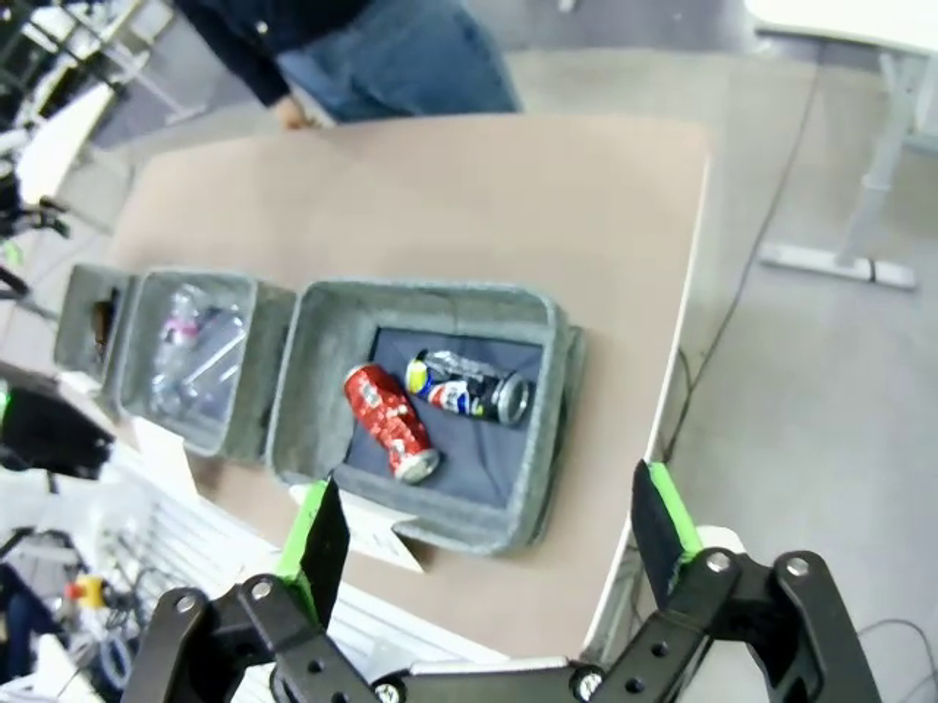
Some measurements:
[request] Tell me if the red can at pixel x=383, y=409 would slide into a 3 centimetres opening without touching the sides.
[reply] no
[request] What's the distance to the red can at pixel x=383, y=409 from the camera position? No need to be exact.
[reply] 0.54 metres
